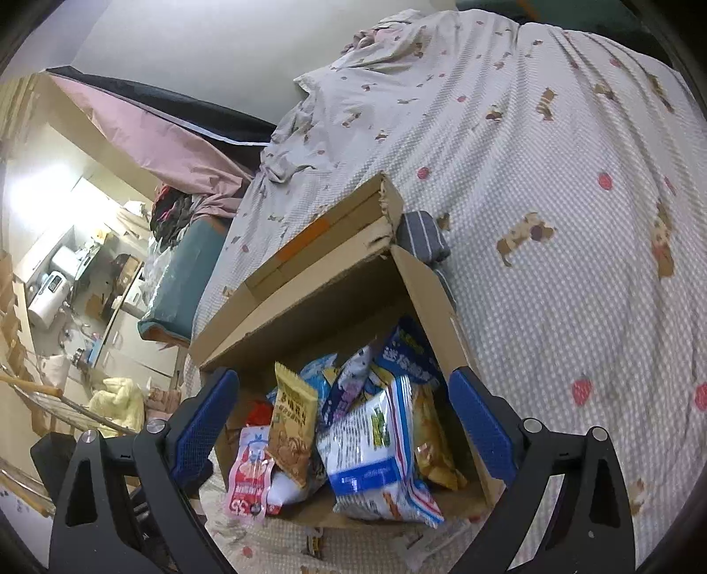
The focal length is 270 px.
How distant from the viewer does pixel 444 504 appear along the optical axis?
13.3 centimetres

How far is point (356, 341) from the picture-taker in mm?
288

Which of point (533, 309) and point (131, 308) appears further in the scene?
point (131, 308)

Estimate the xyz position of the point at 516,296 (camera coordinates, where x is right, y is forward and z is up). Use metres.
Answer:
(0.167, 0.224, -0.002)

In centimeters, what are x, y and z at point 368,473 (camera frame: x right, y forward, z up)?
(1.6, 13.9, -10.9)

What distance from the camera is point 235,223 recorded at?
812 mm

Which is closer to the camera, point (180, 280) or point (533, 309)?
point (533, 309)

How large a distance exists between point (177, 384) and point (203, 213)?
81.31 inches

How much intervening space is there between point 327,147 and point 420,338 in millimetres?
764

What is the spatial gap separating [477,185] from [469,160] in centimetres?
5.8

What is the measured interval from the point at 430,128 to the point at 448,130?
2.08 inches

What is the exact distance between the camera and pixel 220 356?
26.9cm

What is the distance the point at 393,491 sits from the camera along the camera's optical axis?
0.421 feet

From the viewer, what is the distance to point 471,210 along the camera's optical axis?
1.000 feet

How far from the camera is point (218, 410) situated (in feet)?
0.287

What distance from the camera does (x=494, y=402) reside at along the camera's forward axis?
7.7 cm

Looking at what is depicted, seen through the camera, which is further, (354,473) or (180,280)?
(180,280)

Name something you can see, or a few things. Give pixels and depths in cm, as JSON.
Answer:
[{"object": "white-and-blue packet", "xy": [376, 455], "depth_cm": 14.3}]
